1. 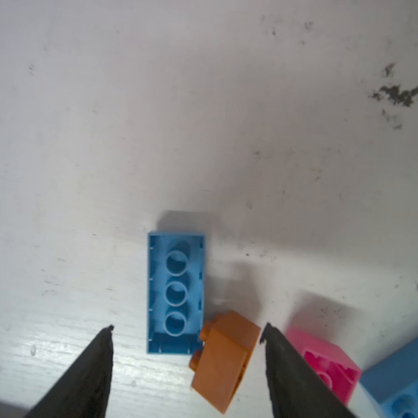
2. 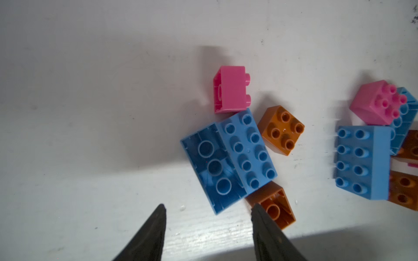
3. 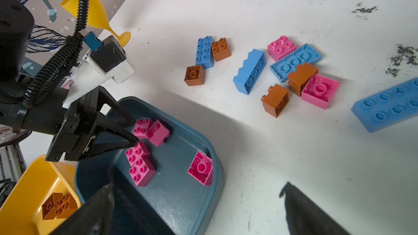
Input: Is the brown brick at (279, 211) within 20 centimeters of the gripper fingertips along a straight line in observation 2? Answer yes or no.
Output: Yes
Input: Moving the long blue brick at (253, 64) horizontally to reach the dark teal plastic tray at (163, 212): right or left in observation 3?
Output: Left
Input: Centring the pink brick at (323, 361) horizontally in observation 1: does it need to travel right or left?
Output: Left
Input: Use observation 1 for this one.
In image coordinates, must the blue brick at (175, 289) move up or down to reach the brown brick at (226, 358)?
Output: Down
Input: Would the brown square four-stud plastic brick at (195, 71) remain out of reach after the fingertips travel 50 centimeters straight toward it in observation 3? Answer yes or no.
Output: No
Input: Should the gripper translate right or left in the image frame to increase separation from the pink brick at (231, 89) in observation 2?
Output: Left
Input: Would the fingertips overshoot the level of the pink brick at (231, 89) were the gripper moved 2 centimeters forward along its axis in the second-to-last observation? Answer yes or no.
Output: No
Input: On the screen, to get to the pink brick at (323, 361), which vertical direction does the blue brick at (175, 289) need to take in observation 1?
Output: Down
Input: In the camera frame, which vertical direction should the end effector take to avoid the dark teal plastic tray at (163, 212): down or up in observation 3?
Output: Up
